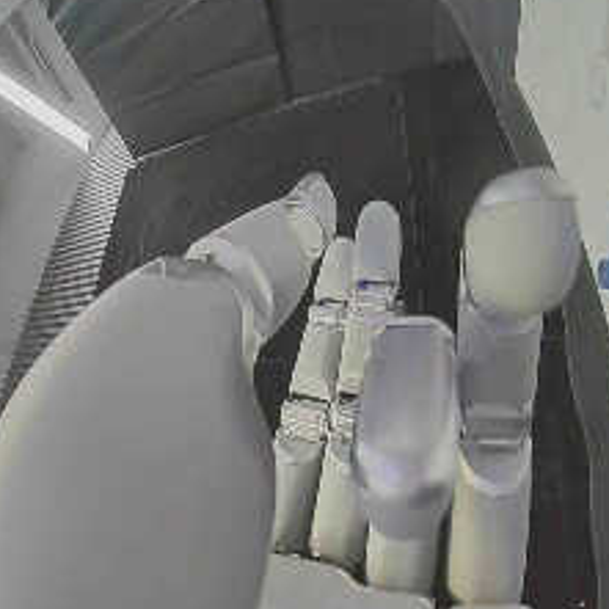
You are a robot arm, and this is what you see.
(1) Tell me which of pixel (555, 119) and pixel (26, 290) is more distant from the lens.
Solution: pixel (26, 290)
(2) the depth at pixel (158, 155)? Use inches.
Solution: 54.2
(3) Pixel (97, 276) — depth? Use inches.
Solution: 45.7
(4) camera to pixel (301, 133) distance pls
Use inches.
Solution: 45.5
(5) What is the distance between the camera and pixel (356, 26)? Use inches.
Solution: 41.8
